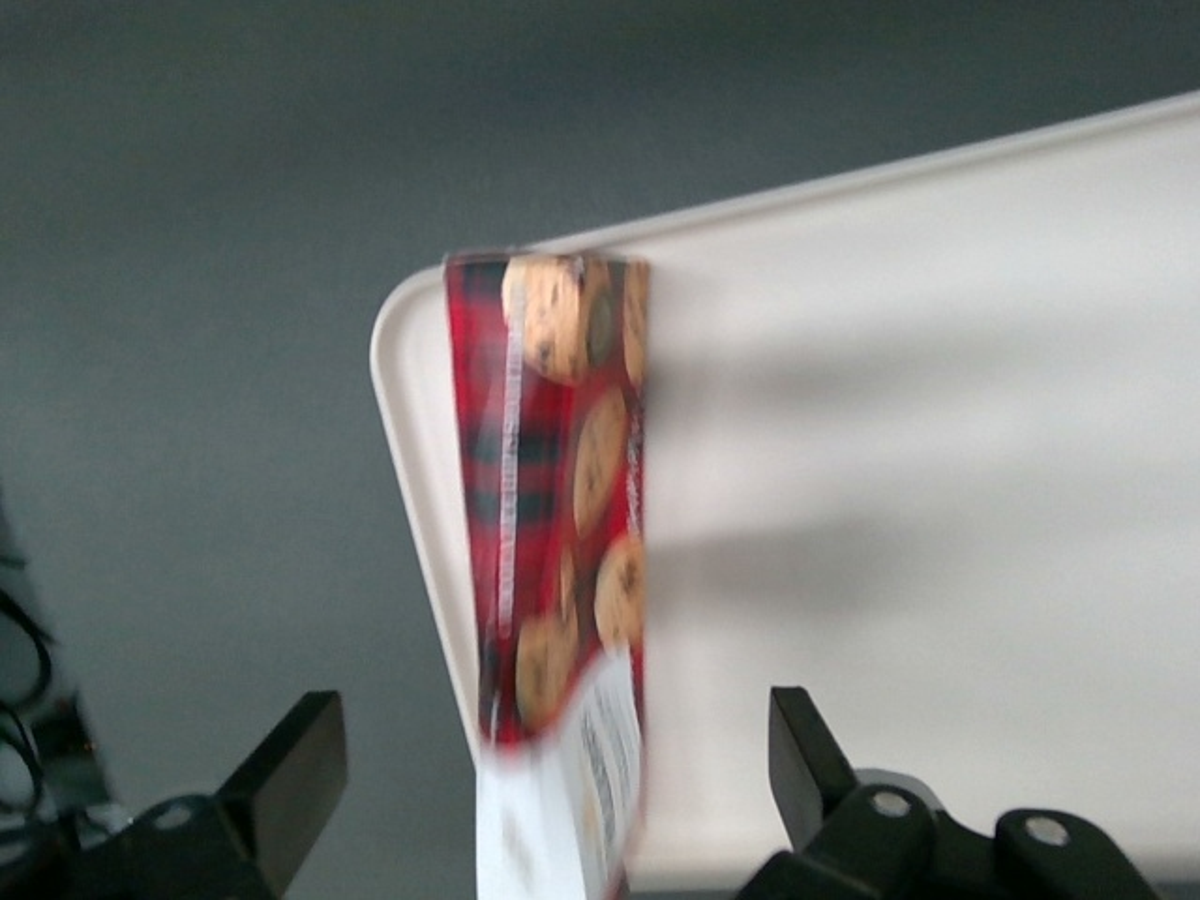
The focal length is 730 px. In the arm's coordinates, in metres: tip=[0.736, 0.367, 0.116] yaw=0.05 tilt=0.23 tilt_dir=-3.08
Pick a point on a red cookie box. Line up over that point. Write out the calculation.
Red cookie box: at (559, 563)
Going straight down, the gripper lands at: (569, 663)
Gap right in the image ≈ -0.004 m
Gap up in the image ≈ 0.022 m
Image right, in the arm's axes = (cos(yaw), sin(yaw)) = (cos(0.05), sin(0.05)) = (0.999, 0.050)
Image up, in the arm's axes = (-sin(yaw), cos(yaw)) = (-0.050, 0.999)
Move = gap right · image right + gap up · image up = -0.004 · (0.999, 0.050) + 0.022 · (-0.050, 0.999) = (-0.005, 0.022) m
New position = tip + move = (0.736, 0.367) + (-0.005, 0.022) = (0.731, 0.389) m
Distance to move = √((-0.005)² + 0.022²) = 0.023 m
Already lined up (within 0.02 m)? 0.023 ≥ 0.02, so no
